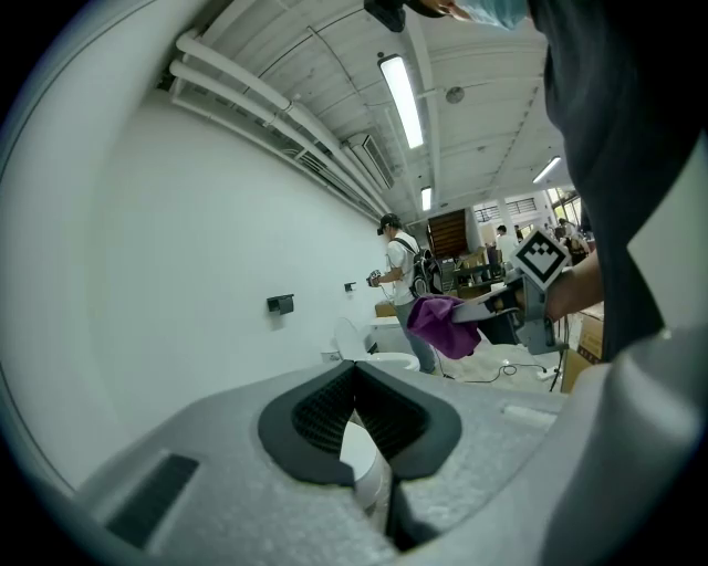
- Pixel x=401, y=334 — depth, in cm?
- ~207.2 cm.
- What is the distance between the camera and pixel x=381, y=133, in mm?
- ~1726 mm.
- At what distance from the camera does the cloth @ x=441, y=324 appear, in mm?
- ~244 mm.
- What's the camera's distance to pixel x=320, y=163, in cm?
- ~176.1 cm.
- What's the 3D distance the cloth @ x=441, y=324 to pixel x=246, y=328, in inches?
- ~43.6 in.
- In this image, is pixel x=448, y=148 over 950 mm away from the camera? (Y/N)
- Y.
